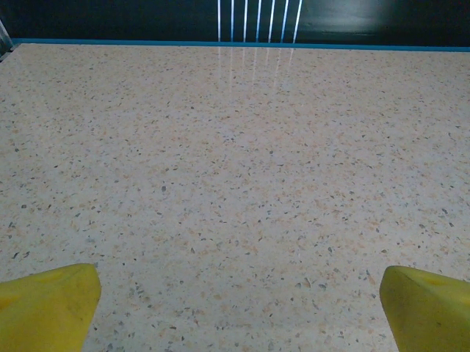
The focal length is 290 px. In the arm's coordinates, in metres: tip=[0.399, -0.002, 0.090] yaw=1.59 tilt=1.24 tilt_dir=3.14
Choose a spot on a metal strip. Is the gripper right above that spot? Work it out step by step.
Metal strip: at (294, 37)
Spot straight below the gripper: (231, 342)
Error right in the image: about 0.084 m
Error up in the image: about 0.397 m
Image right, in the arm's axes = (cos(yaw), sin(yaw)) = (cos(1.59), sin(1.59)) = (-0.019, 1.000)
Image up, in the arm's axes = (-sin(yaw), cos(yaw)) = (-1.000, -0.019)
Move = error right * image right + error up * image up = 0.084 * (-0.019, 1.000) + 0.397 * (-1.000, -0.019) = (-0.399, 0.076) m
New position = tip + move = (0.399, -0.002) + (-0.399, 0.076) = (0.000, 0.074) m
Length of the move = sqrt((-0.399)^2 + 0.076^2) = 0.406 m
Lined up (within 0.02 m)? 0.406 >= 0.02, so no
